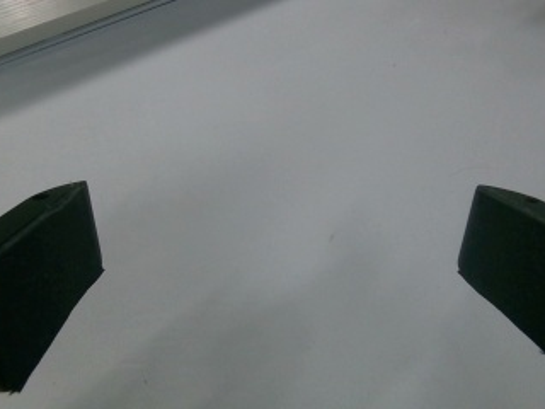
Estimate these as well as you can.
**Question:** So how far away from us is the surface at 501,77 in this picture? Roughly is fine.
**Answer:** Around 229 millimetres.

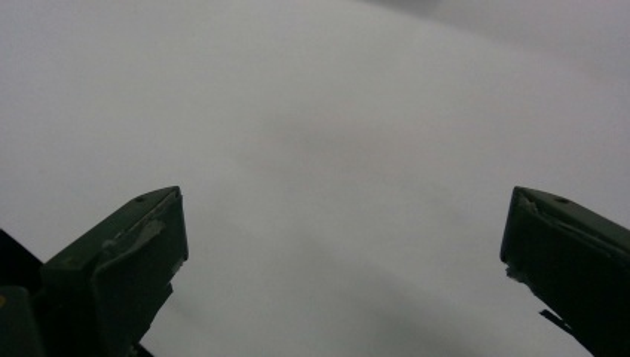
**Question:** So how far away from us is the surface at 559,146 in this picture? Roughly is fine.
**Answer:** Around 174 millimetres.

